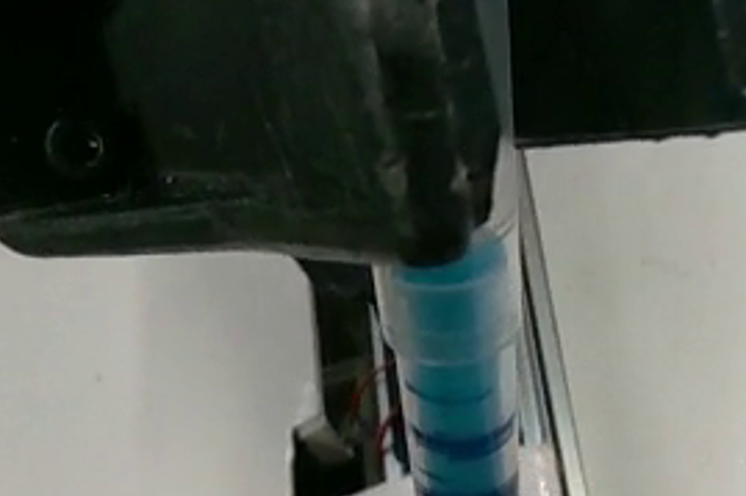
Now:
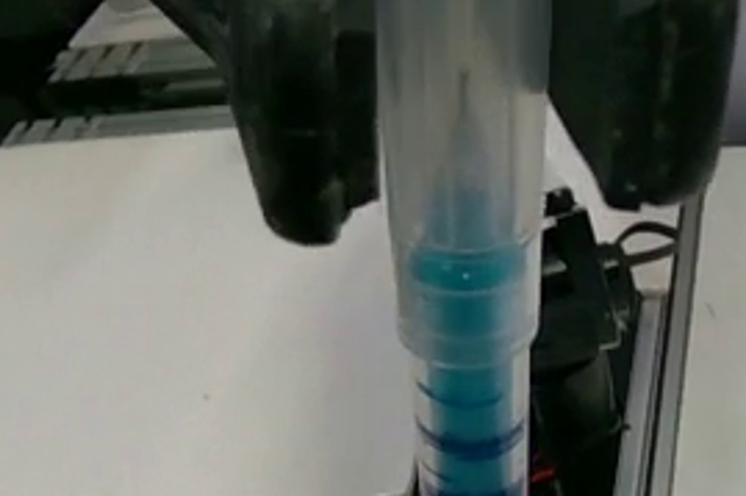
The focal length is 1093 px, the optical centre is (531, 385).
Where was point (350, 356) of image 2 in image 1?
[220, 296]
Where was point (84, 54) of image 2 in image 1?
out of view
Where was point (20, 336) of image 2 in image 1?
out of view
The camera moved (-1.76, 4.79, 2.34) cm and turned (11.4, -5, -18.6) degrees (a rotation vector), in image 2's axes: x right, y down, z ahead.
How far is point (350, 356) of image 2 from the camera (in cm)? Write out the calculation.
Same point in image 1: (220, 296)
Lens distortion: small
With the camera's turn undone = (220, 296) rotated by (-11.4, 5, 18.6) degrees = (329, 433)
Disparity in y = 433 - 356 = 77 px
Pixels from centre = 433 - 385 = 48 px
Depth = (focal length * move down - pixels from centre * move ahead) / disparity = (1093 * 4.79 - 48 * 2.34) / 77 = (5235.47 - 112.32) / 77 = 5123.15 / 77 = 66.5 cm
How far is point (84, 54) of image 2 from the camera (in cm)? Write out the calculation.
Same point in image 1: out of view, so can't triangulate
Depth by eye ~ 102.0 cm
